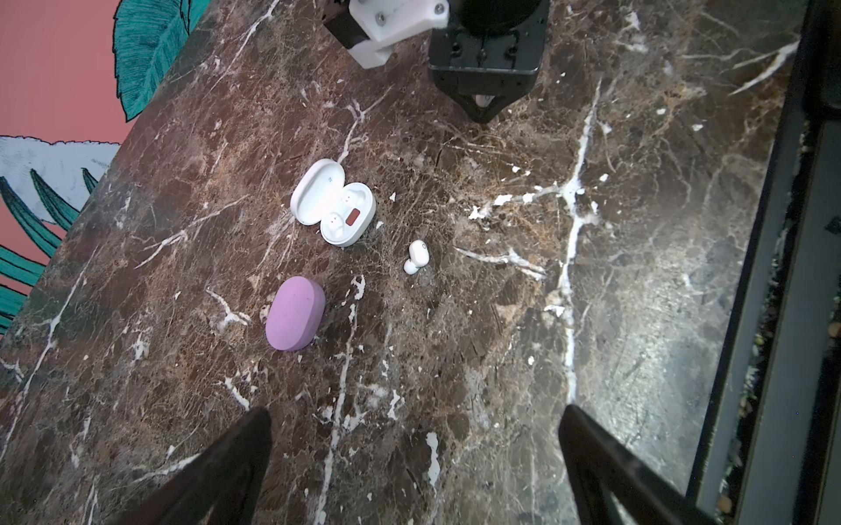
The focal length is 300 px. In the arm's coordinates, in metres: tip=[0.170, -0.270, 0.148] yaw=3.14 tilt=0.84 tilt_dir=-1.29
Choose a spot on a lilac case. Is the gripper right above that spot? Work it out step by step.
Lilac case: at (296, 310)
Where the gripper would land: (464, 388)
Offset right in the picture: about -0.133 m
Offset up in the picture: about 0.057 m
Picture right, in the arm's axes = (cos(yaw), sin(yaw)) = (cos(3.14), sin(3.14)) = (-1.000, 0.002)
Picture up, in the arm's axes = (-sin(yaw), cos(yaw)) = (-0.002, -1.000)
Move = offset right * picture right + offset up * picture up = -0.133 * (-1.000, 0.002) + 0.057 * (-0.002, -1.000) = (0.133, -0.057) m
Target = tip + move = (0.170, -0.270) + (0.133, -0.057) = (0.303, -0.327) m
Distance to move = sqrt(0.133^2 + (-0.057)^2) = 0.145 m
Lined up (within 0.02 m)? 0.145 >= 0.02, so no
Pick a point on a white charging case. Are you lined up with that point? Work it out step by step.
White charging case: at (319, 190)
Where the gripper would land: (464, 388)
Offset right in the picture: about -0.112 m
Offset up in the picture: about 0.153 m
Picture right, in the arm's axes = (cos(yaw), sin(yaw)) = (cos(3.14), sin(3.14)) = (-1.000, 0.002)
Picture up, in the arm's axes = (-sin(yaw), cos(yaw)) = (-0.002, -1.000)
Move = offset right * picture right + offset up * picture up = -0.112 * (-1.000, 0.002) + 0.153 * (-0.002, -1.000) = (0.112, -0.153) m
Target = tip + move = (0.170, -0.270) + (0.112, -0.153) = (0.282, -0.423) m
Distance to move = sqrt(0.112^2 + (-0.153)^2) = 0.190 m
Lined up (within 0.02 m)? 0.190 >= 0.02, so no
